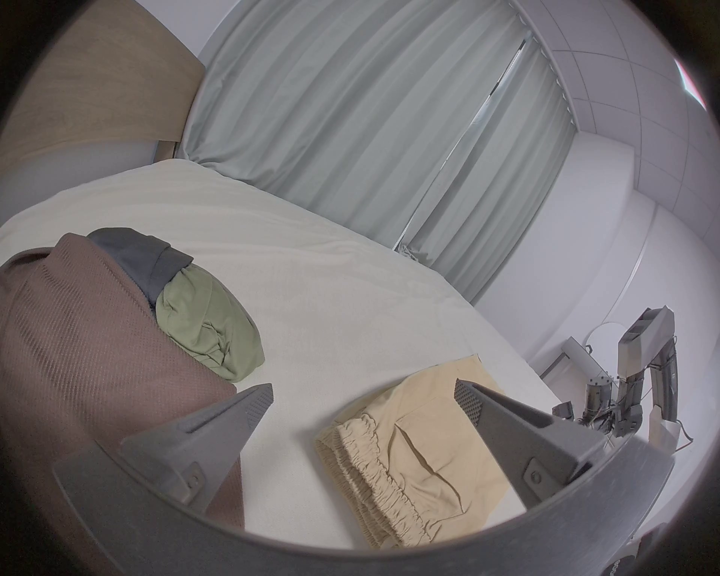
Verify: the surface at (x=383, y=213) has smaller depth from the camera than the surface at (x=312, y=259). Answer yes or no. No.
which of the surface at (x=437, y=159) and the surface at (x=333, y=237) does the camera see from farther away surface at (x=437, y=159)
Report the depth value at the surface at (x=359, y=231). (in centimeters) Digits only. 124
